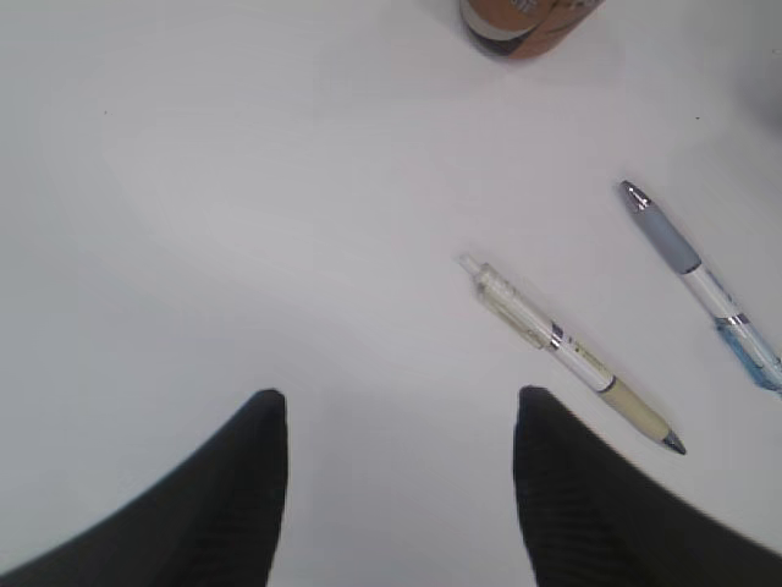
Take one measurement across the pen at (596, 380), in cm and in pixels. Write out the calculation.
Actual span ≈ 14.6 cm
Opposite edges: (459, 260), (680, 453)
Apparent span = √((680 − 459)² + (453 − 260)²) = 293 px
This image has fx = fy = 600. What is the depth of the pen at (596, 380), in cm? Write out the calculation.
Distance from the camera = focal length × actual span ÷ apparent span = 600 × 14.6 ÷ 293 = 29.9 cm
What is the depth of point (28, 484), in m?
0.253
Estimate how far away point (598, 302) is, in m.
0.302
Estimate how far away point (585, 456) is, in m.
0.090
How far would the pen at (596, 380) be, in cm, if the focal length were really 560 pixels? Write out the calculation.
Distance from the camera = focal length × actual span ÷ apparent span = 560 × 14.6 ÷ 293 = 27.9 cm
